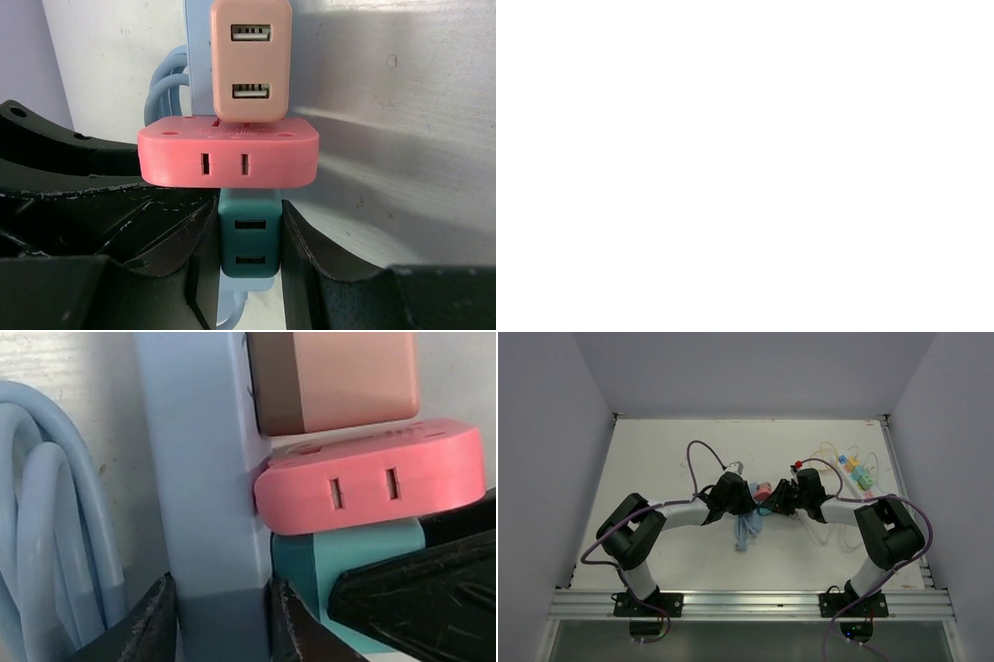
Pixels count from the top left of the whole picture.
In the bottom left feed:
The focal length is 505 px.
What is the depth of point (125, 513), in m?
0.162
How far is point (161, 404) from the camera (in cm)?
13.6
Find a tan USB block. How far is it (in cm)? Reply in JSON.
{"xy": [344, 345], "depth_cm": 13.5}
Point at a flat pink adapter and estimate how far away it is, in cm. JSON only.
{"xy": [370, 482], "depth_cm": 12.2}
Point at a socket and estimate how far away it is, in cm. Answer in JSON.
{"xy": [202, 424], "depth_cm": 13.4}
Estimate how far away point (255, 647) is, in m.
0.147
